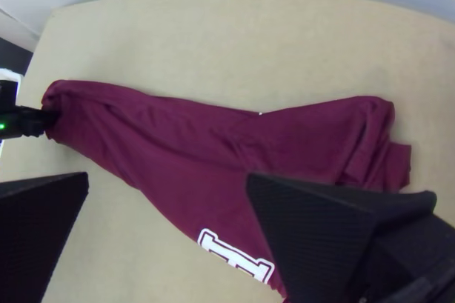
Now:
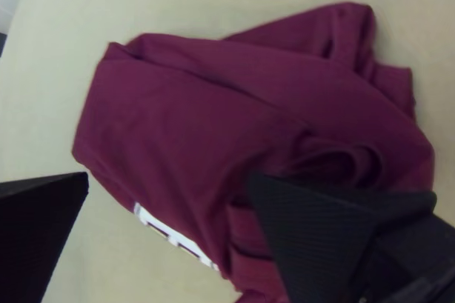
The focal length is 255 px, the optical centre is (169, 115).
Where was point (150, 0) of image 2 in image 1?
[213, 61]
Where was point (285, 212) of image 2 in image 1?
on the gripper
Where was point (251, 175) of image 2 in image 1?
on the gripper
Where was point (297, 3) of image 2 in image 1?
[338, 87]
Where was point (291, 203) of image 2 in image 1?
on the gripper
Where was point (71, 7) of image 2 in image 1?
[121, 45]
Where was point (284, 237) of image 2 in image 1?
on the gripper
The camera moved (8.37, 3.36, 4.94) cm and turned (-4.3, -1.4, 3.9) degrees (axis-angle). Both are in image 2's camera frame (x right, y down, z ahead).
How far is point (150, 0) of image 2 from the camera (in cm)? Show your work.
Match in image 1: (213, 61)
Lens distortion: too large to triangulate
Estimated depth ≈ 27.9 cm
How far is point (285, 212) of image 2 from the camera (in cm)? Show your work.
Match in image 1: it moves with the camera, so can't triangulate
Estimated depth ≈ 7.4 cm
